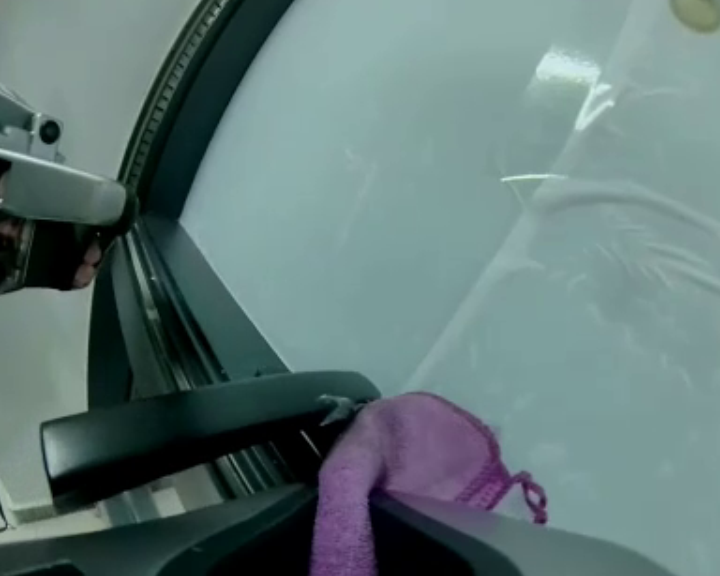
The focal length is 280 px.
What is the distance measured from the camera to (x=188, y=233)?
37.3cm

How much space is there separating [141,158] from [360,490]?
46.8 cm

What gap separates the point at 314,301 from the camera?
21.0 centimetres

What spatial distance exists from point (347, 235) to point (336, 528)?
172 mm

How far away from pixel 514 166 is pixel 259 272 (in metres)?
0.215

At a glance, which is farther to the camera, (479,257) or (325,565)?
(479,257)

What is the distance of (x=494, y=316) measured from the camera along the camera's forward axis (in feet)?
0.444

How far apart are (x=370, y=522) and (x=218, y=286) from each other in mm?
273

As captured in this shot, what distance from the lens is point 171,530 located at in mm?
49

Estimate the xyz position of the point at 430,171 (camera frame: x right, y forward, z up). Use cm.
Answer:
(4.2, 17.0, 7.1)

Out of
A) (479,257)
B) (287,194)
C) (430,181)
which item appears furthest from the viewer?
(287,194)

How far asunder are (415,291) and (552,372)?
0.084 m

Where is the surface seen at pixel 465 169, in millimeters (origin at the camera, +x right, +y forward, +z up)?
(59, 156, 69)

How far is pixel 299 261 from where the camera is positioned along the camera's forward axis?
8.91 inches

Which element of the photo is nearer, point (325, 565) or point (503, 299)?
point (325, 565)

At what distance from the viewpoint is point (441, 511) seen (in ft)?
0.230

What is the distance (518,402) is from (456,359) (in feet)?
0.127

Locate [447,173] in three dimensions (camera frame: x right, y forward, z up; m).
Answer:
(0.050, 0.163, 0.068)

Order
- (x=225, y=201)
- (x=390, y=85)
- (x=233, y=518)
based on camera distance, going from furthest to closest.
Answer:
1. (x=225, y=201)
2. (x=390, y=85)
3. (x=233, y=518)

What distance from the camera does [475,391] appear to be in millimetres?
134

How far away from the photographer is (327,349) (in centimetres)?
19.6

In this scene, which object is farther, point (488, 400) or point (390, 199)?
point (390, 199)

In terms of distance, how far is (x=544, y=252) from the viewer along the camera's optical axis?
126mm
